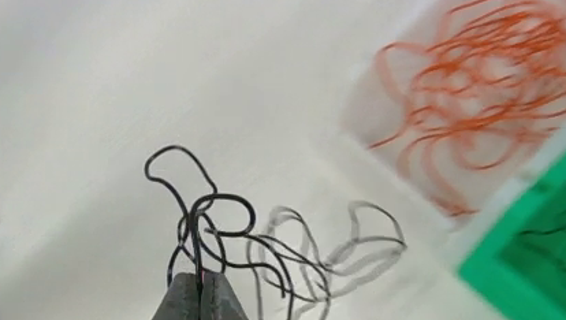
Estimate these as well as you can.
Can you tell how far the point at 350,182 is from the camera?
42.5 cm
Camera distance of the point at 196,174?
45.7 cm
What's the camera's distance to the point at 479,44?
42.4 cm
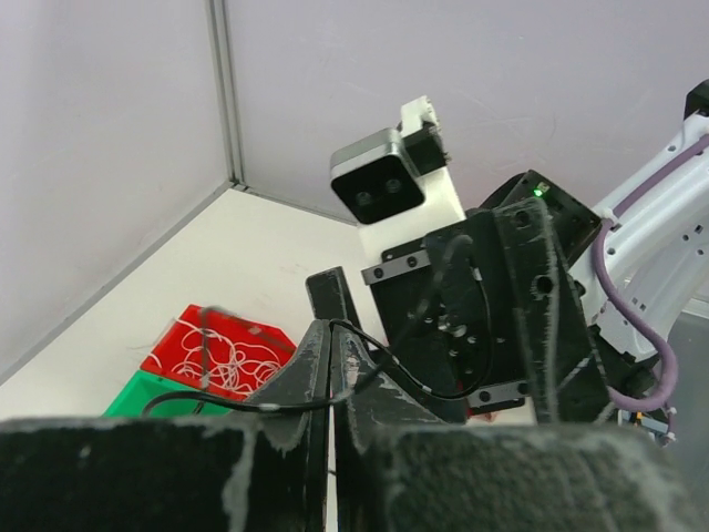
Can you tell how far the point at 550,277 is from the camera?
20.6 cm
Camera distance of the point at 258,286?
81.3 cm
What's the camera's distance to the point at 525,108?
76.5 cm
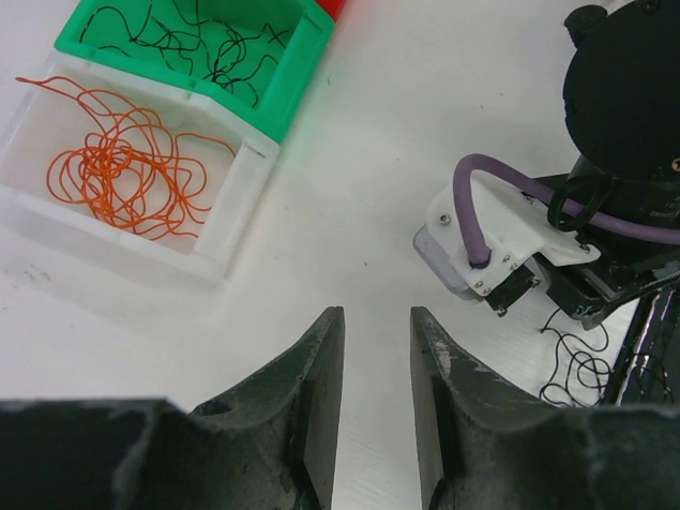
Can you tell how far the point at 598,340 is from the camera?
32.3 cm
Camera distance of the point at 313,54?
38.9 cm
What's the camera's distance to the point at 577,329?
32.7 cm
